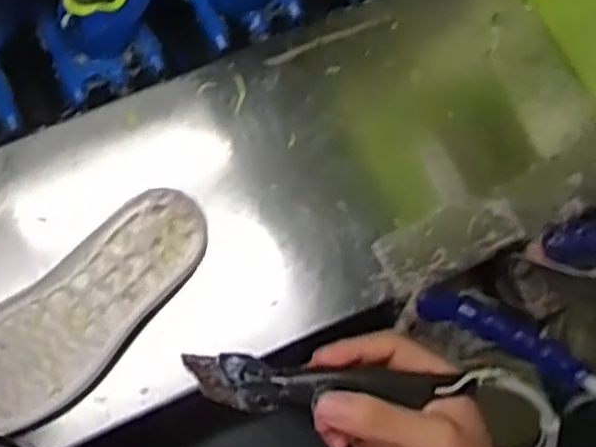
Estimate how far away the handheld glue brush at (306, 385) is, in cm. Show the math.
Edge pixels: (182, 361), (476, 385)
Actual size across the view ≈ 15.5 cm
Size in the image = √((476 − 182)² + (385 − 361)²) = 295 px
Focal length ≈ 780 px
Depth = focal length × actual size ÷ size in the image = 780 × 15.5 ÷ 295 = 41.0 cm
